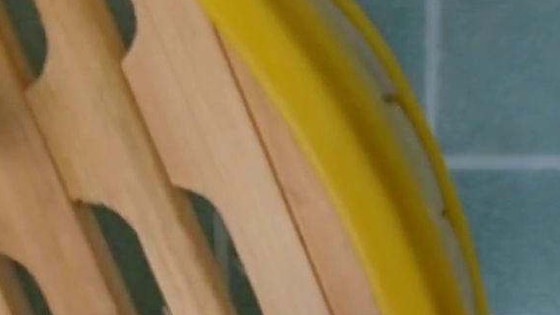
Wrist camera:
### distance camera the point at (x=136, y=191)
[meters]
0.153 m.

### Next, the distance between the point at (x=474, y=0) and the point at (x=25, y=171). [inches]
Straight line: 3.8 in.

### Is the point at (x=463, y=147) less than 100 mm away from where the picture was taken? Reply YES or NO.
NO.

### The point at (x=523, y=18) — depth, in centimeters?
19.1 cm from the camera.

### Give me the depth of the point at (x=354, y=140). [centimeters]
It's roughly 7.2 cm from the lens.

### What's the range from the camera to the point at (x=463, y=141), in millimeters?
About 197 mm from the camera.

